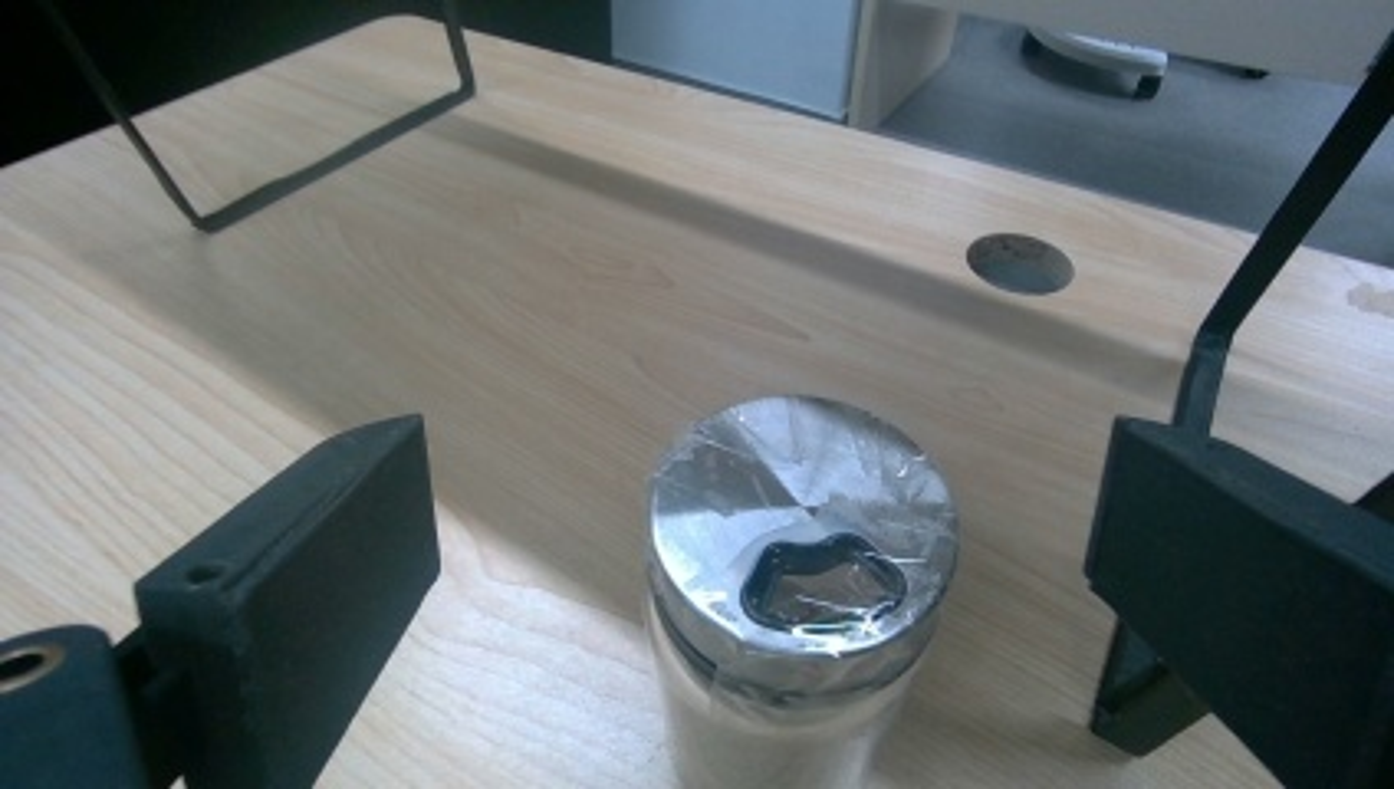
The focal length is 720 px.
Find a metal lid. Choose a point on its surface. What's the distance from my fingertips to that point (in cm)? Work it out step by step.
Where the fingertips would meet: at (753, 437), depth ≈ 11.2 cm
Metal lid: at (807, 521), depth ≈ 16.0 cm
Forward = object depth - fingertip depth = 16.0 - 11.2 = 4.8 cm
Right of the fingertips ≈ 1.6 cm
Down from the fingertips ≈ 2.1 cm
Distance = sqrt(forward^2 + right^2 + down^2) = sqrt(4.8^2 + 1.6^2 + 2.1^2) = 5.5 cm
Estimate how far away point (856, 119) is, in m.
1.61
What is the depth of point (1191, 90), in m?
1.86
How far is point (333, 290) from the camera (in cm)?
40.9
